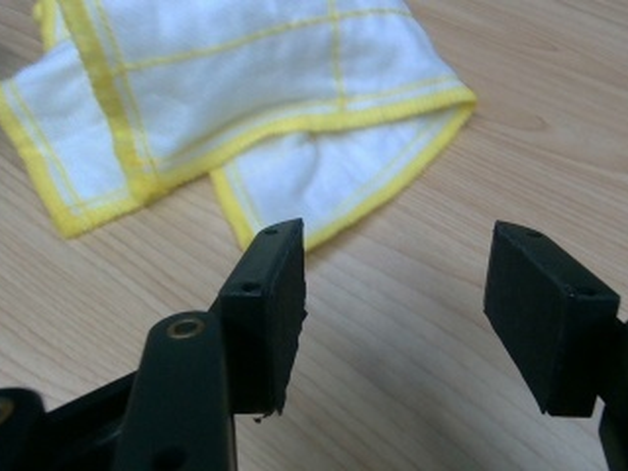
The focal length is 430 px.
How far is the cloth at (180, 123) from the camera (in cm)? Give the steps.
True size: about 19.5 cm
Endpoints: (0, 123), (462, 123)
Apparent size = 462 - 0 = 462 px
Distance from the camera = focal length * true size / apparent size = 430 * 19.5 / 462 = 18.1 cm
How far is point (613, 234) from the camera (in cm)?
17.2
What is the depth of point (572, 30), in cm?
24.7
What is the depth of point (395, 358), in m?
0.143
